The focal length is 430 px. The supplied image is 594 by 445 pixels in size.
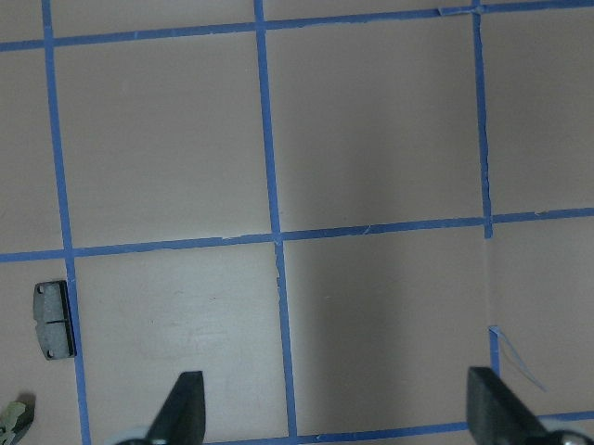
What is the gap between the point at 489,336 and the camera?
49.7 centimetres

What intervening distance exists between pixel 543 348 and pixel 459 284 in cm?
12.4

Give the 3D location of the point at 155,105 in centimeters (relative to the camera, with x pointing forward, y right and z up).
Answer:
(48.4, -16.2, 13.4)

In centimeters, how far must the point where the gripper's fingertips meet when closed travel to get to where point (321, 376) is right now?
35.7

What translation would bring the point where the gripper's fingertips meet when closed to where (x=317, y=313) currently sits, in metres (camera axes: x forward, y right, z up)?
(0.334, 0.009, -0.045)

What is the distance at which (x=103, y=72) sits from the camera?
0.482 m

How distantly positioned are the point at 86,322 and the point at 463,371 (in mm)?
437

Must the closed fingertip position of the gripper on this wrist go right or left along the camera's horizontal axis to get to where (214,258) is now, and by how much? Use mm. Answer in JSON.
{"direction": "left", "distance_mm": 109}

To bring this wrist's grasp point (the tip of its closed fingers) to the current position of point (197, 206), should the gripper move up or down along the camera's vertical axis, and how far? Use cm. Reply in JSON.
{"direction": "up", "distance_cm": 7.8}

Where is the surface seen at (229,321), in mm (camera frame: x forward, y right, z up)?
(494, -80, -111)

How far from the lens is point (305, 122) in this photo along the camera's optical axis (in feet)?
1.595

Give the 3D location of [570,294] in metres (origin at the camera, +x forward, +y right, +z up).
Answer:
(0.496, 0.313, -0.081)

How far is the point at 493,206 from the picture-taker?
0.492m

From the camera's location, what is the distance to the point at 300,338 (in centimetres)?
49.5

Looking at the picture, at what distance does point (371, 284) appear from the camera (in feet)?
1.618

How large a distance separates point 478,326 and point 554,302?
0.304ft

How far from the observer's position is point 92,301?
0.491 meters

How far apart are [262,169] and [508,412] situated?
0.401 m

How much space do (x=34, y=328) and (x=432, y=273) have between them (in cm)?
45.9

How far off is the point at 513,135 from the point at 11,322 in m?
0.611

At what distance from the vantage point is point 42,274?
490 millimetres

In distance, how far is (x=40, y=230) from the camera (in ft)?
1.600
